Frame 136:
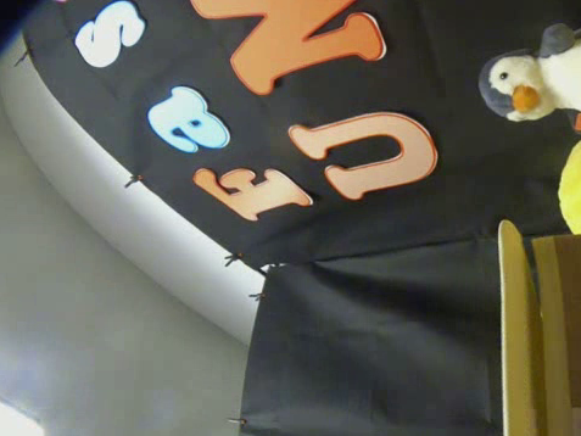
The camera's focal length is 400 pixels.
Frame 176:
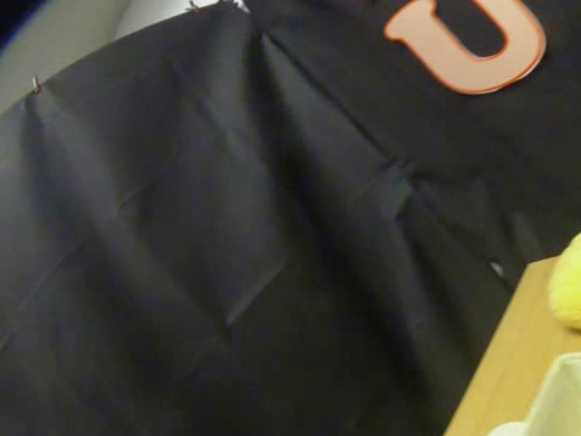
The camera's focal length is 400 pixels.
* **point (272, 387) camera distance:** 30.6 in.
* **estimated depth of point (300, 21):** 37.2 in.
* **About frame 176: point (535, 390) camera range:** 15.9 in.
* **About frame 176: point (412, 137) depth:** 36.3 in.
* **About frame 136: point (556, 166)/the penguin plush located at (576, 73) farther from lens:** Point (556, 166).
